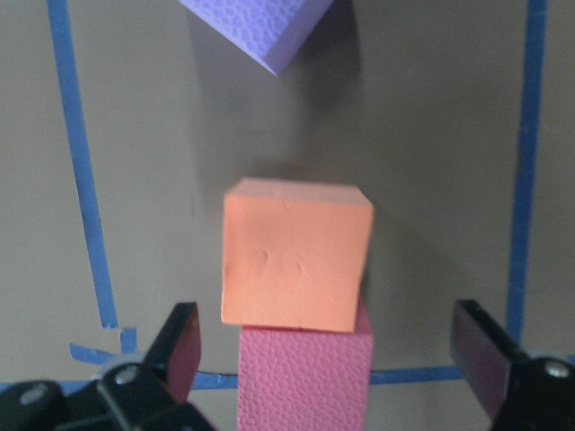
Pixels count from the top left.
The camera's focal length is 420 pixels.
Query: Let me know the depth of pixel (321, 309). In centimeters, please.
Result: In camera coordinates, pixel (321, 309) has a depth of 18.1 centimeters.
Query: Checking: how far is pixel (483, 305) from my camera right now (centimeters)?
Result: In camera coordinates, pixel (483, 305) has a depth of 24.7 centimeters.
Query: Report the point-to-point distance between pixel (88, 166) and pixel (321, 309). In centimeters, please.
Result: Pixel (88, 166) and pixel (321, 309) are 15.2 centimeters apart.
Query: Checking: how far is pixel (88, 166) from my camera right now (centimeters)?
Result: The camera is separated from pixel (88, 166) by 23.2 centimeters.
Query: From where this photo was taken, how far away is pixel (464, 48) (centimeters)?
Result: Pixel (464, 48) appears at a camera distance of 21.5 centimeters.
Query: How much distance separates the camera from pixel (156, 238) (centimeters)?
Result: The z-distance from the camera to pixel (156, 238) is 24.1 centimeters.
